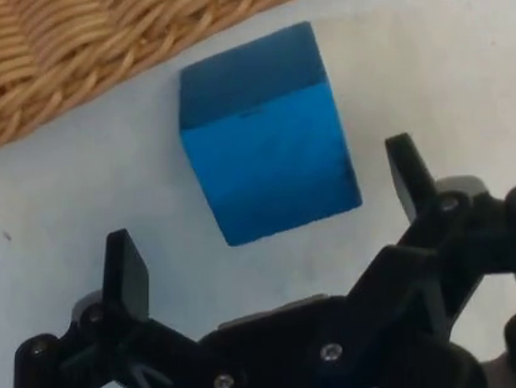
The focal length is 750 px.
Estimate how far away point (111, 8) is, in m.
0.214
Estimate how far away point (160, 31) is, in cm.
20.4
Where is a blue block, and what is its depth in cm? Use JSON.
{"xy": [261, 133], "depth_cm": 23.7}
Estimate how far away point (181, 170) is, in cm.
30.3
